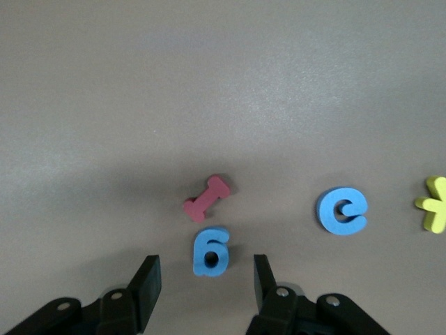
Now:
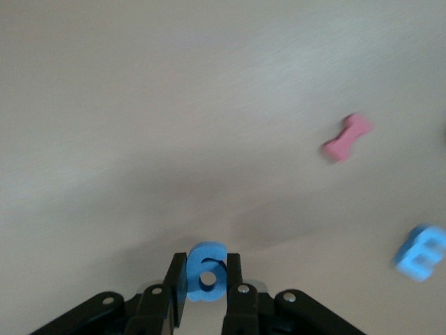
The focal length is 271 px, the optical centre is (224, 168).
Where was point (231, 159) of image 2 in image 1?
[115, 192]
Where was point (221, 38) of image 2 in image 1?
[115, 71]
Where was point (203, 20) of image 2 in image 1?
[98, 50]
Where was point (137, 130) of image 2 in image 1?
[23, 152]
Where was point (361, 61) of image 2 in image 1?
[253, 110]
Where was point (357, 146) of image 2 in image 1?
[242, 196]
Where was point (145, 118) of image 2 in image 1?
[32, 141]
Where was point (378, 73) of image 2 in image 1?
[269, 125]
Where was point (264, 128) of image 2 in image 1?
[150, 165]
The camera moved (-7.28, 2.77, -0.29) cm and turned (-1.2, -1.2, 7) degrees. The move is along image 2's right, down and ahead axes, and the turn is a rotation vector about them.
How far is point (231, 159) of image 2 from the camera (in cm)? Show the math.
Same point in image 1: (115, 192)
Lens distortion: small
Without the rotation = (115, 192) rotated by (1.2, 1.2, -7) degrees = (125, 199)
Parallax in x = 125 - 231 = -106 px
Pixels from centre = 125 - 224 = -99 px
Depth = (focal length × move right - pixels from centre × move ahead) / parallax = (271 × (-7.28) - (-99) × (-0.29)) / (-106) = (-1972.88 - 28.71) / (-106) = -2001.59 / (-106) = 18.9 cm
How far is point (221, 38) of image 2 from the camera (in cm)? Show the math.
Same point in image 1: (115, 71)
Lens distortion: small
Without the rotation = (115, 71) rotated by (1.2, 1.2, -7) degrees = (109, 79)
Parallax in x = 109 - 221 = -112 px
Pixels from centre = 109 - 224 = -115 px
Depth = (focal length × move right - pixels from centre × move ahead) / parallax = (271 × (-7.28) - (-115) × (-0.29)) / (-112) = (-1972.88 - 33.35) / (-112) = -2006.23 / (-112) = 17.9 cm
